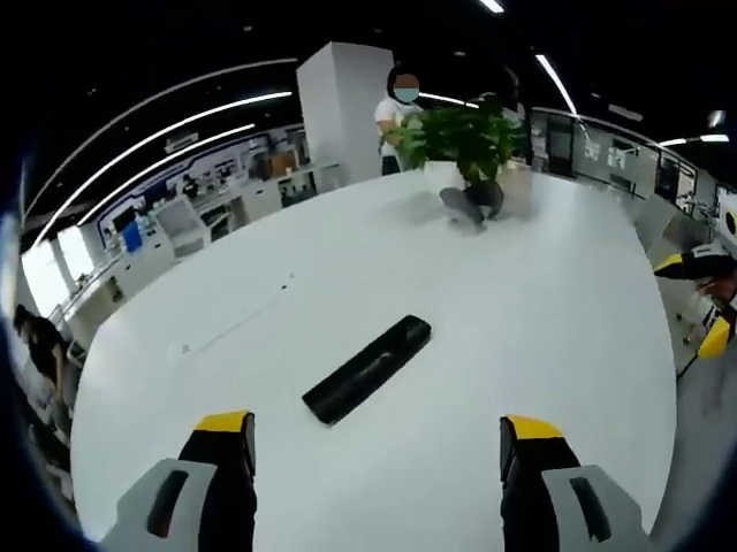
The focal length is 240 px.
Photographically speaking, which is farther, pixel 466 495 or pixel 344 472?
pixel 344 472

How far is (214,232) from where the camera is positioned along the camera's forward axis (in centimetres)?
144.5

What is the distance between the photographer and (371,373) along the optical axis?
225 mm

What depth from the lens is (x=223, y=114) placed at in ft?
9.994

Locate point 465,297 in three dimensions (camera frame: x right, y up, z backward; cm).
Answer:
(11.3, -0.4, -31.1)

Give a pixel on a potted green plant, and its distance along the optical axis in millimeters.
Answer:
(461, 138), 464 millimeters

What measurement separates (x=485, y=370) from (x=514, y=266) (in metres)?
0.215

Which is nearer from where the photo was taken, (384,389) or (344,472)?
(344,472)

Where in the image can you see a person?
[397,115]

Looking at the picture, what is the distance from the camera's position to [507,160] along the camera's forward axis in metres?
0.465

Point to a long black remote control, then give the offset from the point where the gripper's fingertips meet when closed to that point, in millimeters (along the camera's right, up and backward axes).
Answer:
[369,368], offset (-9, -21, -104)

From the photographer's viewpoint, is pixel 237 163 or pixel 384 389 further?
pixel 237 163

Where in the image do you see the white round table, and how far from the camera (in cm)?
(541, 311), 26.7 cm

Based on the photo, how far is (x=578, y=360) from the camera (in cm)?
19.7

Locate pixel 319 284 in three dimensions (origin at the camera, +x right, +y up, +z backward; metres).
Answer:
(-0.098, 0.015, -0.379)

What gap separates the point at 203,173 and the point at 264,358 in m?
5.448

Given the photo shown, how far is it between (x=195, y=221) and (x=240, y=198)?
29.31 inches

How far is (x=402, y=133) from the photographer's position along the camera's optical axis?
50.2 cm

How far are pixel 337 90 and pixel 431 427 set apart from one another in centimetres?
287.0

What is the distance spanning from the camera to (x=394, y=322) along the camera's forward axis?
29.1 centimetres

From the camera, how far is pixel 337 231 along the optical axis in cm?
55.1
